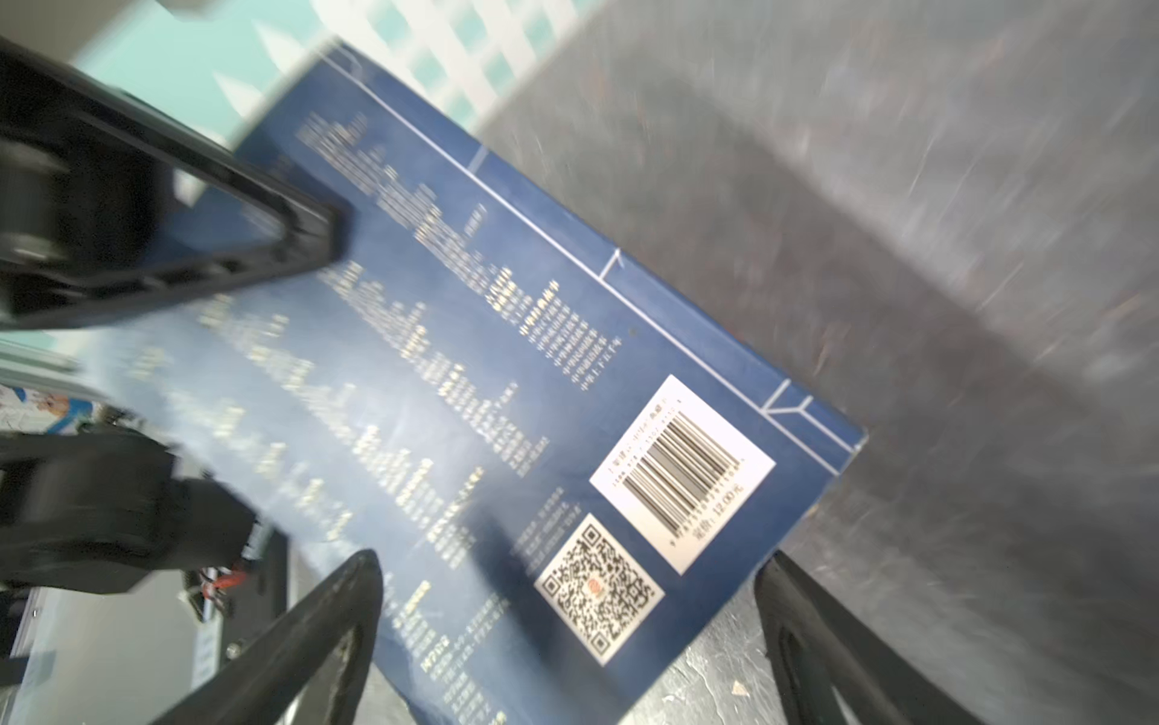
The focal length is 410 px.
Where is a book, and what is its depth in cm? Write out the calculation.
Pixel: (502, 377)
Edges: (261, 287), (707, 625)
Apparent span = √((707 − 261)² + (625 − 287)²) = 560 px
True span ≈ 15.9 cm
Depth = focal length × true span ÷ apparent span = 410 × 15.9 ÷ 560 = 11.6 cm
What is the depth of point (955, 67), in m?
0.209
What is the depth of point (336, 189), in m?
0.131
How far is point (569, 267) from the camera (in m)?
0.110
